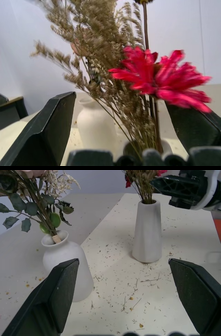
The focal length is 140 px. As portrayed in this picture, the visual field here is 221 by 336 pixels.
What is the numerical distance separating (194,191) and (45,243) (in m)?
0.244

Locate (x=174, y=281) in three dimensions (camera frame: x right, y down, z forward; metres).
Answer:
(0.046, 0.019, 0.096)

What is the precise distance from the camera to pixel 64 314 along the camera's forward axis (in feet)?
0.242

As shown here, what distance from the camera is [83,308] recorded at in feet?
0.881

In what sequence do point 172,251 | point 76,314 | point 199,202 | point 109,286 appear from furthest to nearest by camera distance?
1. point 172,251
2. point 109,286
3. point 76,314
4. point 199,202

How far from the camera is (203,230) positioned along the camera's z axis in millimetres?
417

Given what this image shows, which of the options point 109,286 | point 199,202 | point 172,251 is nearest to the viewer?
point 199,202

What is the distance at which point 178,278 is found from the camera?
91 millimetres

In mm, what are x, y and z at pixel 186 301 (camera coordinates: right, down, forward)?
(46, 29, 81)

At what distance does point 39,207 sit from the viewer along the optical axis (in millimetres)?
206

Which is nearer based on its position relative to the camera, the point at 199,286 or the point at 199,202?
the point at 199,286

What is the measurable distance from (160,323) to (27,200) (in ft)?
0.958

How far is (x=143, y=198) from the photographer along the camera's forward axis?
27.2 cm

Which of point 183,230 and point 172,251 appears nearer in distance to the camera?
point 172,251

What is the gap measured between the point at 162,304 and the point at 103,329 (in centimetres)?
11.7

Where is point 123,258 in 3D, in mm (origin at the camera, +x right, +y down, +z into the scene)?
(35, 13, 365)

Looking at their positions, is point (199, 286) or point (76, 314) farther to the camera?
point (76, 314)

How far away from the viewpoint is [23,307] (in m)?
0.057

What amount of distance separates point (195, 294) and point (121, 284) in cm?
23.4

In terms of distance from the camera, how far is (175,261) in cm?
9.5

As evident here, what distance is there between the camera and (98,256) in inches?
15.17

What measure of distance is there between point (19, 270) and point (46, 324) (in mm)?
389

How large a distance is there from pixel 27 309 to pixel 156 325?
0.228 meters
